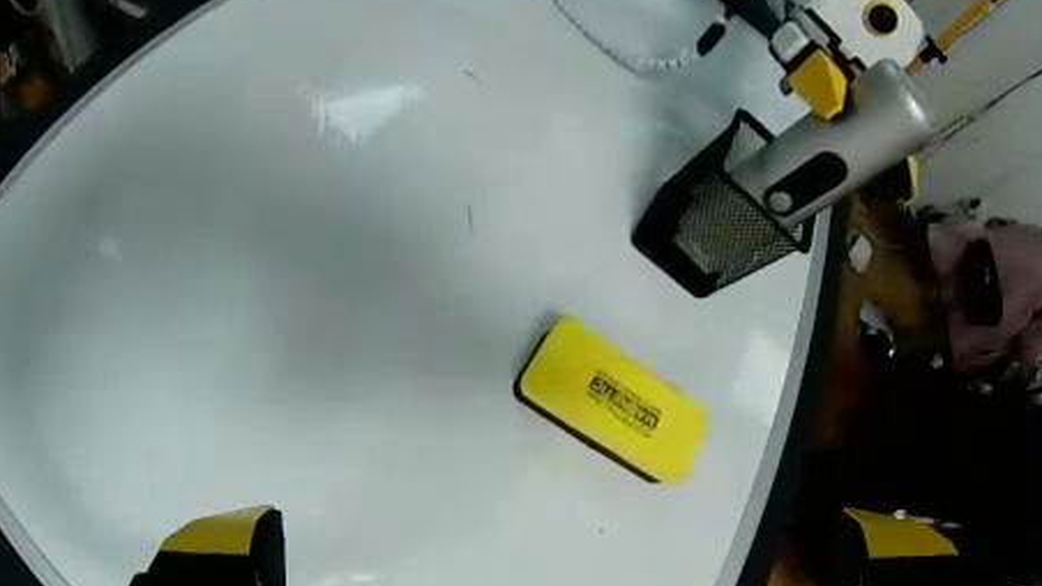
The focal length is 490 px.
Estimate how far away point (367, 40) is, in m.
0.313
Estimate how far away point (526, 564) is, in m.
0.233
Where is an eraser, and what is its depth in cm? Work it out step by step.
Position in the image: (614, 400)
Edge pixels: (589, 446), (642, 365)
Apparent span = sqrt((642 - 589)^2 + (446 - 365)^2) = 97 px
Actual span: about 5.5 cm
Distance = focal length * actual span / apparent span = 490 * 5.5 / 97 = 27.8 cm
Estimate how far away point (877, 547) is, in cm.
6.7
